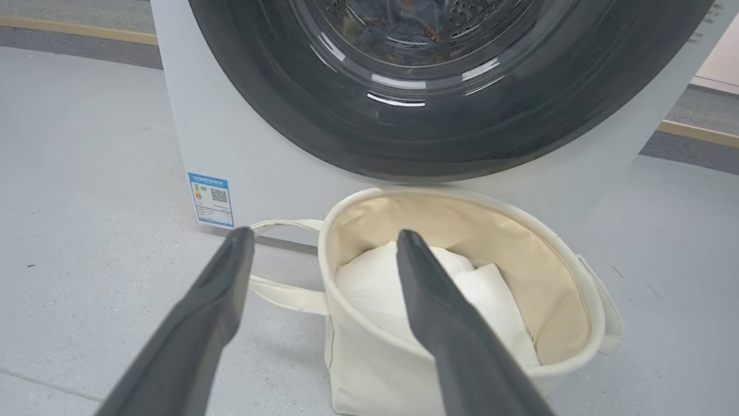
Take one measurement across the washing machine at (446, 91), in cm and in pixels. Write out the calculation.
Actual size ≈ 60.2 cm
Endpoints: (168, 91), (681, 91)
Size in pixels = 681 - 168 = 513 px
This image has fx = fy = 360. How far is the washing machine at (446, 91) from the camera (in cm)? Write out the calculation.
Distance from the camera = focal length * actual size / size in pixels = 360 * 60.2 / 513 = 42.2 cm
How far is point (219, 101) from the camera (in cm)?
47.8
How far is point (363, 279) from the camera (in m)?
0.50
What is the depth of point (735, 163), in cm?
105.0
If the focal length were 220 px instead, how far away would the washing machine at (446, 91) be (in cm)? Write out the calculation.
Distance from the camera = focal length * actual size / size in pixels = 220 * 60.2 / 513 = 25.8 cm
